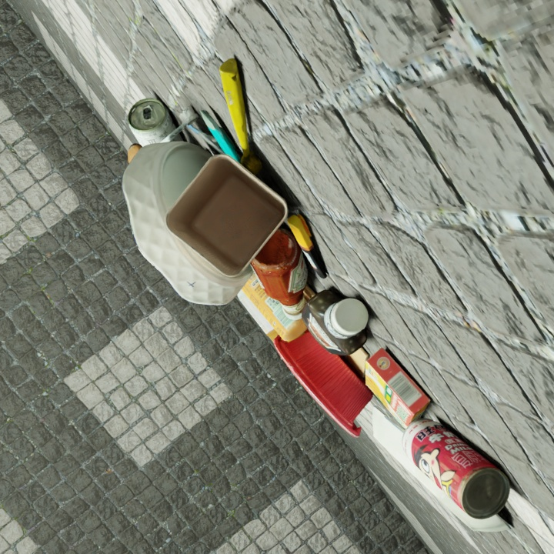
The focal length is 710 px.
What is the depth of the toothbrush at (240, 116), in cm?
60.2
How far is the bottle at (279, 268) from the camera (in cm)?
87.1
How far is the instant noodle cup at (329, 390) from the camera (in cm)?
105.9
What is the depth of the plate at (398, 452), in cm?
91.2
